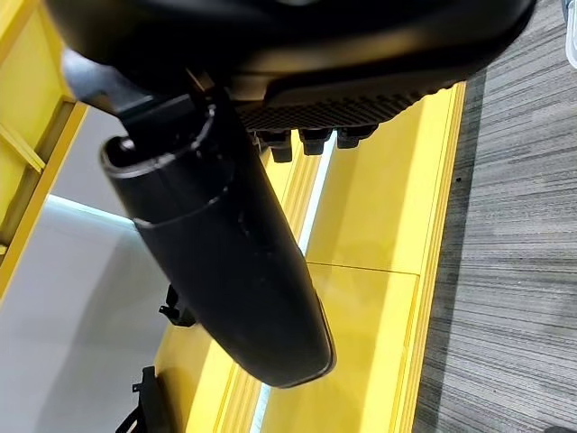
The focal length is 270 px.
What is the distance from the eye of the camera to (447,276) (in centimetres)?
75.1

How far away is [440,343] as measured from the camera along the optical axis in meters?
0.706

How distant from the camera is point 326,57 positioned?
0.148 feet

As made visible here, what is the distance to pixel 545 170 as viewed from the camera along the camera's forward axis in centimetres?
64.6

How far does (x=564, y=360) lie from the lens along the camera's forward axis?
50.9 cm

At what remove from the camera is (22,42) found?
27.6 cm

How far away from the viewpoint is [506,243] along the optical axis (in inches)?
26.19

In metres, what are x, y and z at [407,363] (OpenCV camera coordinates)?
(0.221, 0.258, 0.501)

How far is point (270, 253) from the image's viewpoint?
0.061 metres

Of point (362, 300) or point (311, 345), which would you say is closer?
point (311, 345)

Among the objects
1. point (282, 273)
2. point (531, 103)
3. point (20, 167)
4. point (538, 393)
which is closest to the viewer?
point (282, 273)

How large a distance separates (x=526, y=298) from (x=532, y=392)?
0.189 m

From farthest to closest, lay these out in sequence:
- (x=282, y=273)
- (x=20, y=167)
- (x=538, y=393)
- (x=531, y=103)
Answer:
(x=531, y=103) → (x=538, y=393) → (x=20, y=167) → (x=282, y=273)

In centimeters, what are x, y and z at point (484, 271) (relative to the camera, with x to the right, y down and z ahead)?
(49.5, 11.9, 68.3)

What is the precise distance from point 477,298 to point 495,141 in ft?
1.466

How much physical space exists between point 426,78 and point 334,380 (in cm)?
64.4

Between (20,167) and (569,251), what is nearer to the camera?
(20,167)

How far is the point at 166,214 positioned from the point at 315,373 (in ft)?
0.215

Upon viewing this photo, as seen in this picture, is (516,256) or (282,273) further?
(516,256)

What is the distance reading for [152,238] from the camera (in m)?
0.055

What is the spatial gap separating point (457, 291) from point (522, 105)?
1.772ft

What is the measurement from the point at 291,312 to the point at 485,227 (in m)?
0.830

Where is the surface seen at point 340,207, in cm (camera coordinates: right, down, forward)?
(15.2, -4.8, 77.8)
